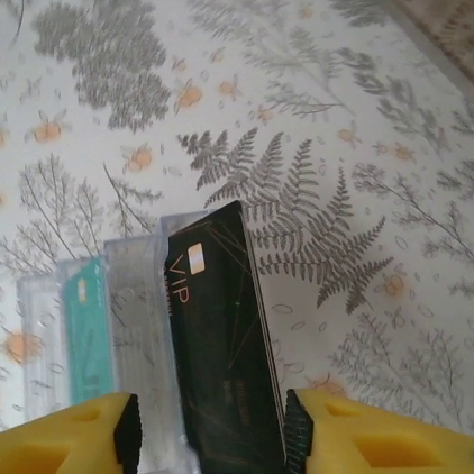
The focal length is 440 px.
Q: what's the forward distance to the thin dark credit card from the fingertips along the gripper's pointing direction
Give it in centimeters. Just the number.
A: 6.1
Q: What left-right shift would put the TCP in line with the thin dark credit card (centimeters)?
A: right: 0.4
